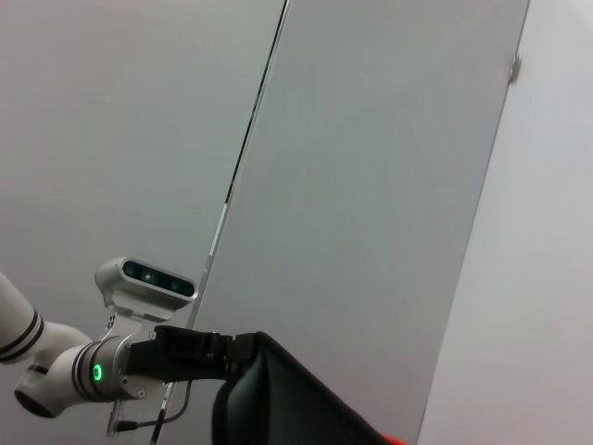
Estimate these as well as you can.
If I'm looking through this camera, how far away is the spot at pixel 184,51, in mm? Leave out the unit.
748
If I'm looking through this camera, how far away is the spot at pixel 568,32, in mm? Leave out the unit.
865
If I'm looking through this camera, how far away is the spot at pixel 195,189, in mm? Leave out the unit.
758
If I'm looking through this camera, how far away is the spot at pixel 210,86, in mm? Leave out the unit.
761
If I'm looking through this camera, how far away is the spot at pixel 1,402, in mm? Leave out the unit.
686
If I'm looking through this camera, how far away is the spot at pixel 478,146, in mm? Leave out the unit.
899
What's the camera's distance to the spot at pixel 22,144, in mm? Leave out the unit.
689
